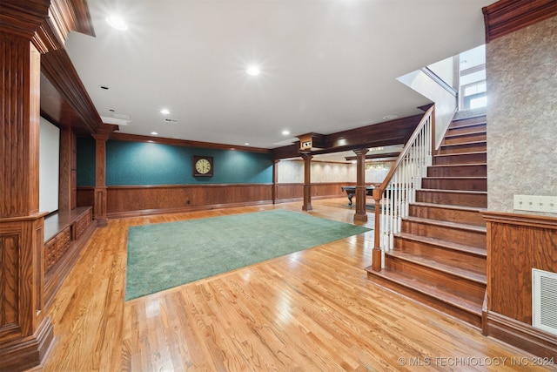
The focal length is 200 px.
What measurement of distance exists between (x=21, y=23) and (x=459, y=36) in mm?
3219

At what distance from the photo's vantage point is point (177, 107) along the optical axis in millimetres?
3635

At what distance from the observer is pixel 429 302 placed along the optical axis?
6.16ft

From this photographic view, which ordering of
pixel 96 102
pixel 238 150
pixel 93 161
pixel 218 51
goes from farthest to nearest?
1. pixel 238 150
2. pixel 93 161
3. pixel 96 102
4. pixel 218 51

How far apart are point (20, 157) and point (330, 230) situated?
177 inches

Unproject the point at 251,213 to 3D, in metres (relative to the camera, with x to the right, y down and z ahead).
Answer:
(-0.90, 0.91, 6.65)

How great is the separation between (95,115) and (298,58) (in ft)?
13.5

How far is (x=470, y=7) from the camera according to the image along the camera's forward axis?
149 cm

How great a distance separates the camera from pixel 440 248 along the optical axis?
2154 mm

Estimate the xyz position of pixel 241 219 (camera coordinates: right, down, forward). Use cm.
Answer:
(-104, 95, 571)

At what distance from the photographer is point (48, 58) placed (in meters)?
1.91

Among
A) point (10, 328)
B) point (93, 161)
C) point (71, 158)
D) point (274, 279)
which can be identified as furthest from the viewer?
point (93, 161)

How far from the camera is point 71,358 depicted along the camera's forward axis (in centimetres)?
132

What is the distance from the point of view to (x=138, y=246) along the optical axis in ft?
11.4

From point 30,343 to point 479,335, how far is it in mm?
3078

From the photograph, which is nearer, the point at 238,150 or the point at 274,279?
the point at 274,279

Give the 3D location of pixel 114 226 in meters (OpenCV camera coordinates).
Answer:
(-3.90, 0.97, 4.85)

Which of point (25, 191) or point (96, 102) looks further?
point (96, 102)

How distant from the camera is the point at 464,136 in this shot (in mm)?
3453

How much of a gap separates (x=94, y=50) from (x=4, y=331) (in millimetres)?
2324

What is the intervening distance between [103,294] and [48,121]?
336 cm

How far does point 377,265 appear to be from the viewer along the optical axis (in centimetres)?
236

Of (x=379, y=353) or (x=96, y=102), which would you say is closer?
(x=379, y=353)
